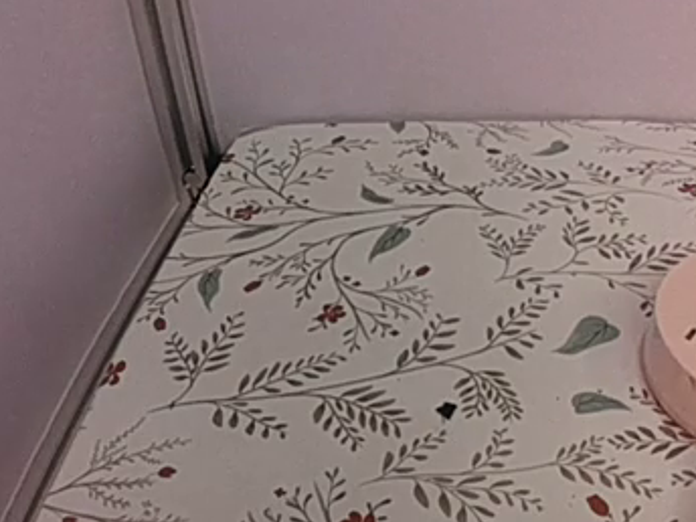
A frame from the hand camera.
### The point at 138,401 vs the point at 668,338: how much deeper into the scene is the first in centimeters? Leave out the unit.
5.0

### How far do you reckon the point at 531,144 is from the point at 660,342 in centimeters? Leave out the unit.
20.8

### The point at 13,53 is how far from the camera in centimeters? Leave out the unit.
30.9

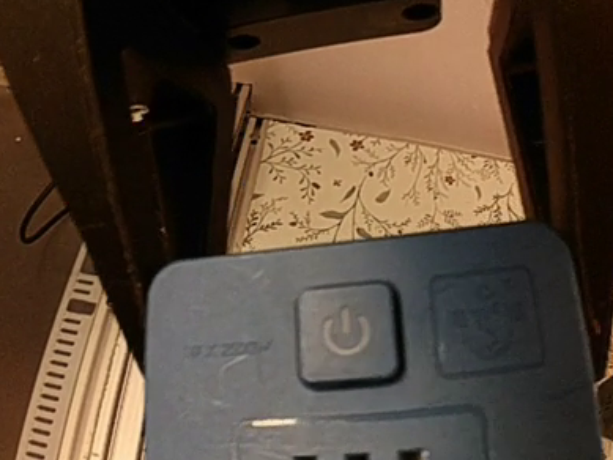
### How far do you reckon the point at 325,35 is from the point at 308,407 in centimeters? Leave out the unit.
8.6

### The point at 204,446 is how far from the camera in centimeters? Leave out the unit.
6.4

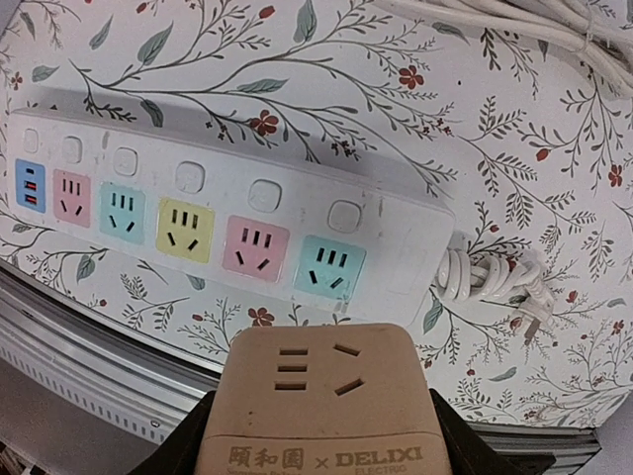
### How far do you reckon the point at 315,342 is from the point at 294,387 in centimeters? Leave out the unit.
1.6

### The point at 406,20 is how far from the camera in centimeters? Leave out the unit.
16.0

